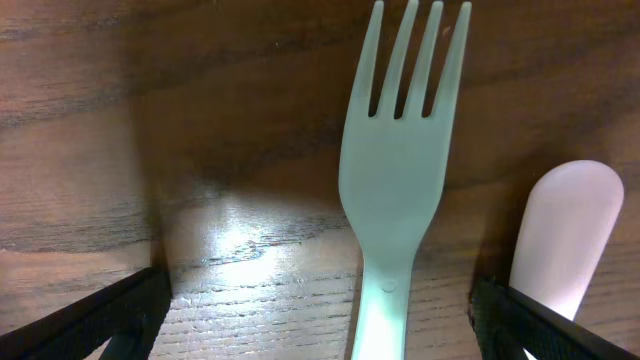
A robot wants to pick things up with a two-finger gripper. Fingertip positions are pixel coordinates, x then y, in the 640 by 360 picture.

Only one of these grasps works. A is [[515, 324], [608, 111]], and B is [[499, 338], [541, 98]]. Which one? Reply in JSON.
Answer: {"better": "A", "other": "slips"}

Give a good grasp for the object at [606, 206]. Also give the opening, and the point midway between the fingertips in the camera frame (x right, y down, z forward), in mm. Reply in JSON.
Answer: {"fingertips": [[543, 348], [576, 75]], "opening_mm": 84, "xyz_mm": [65, 15, 87]}

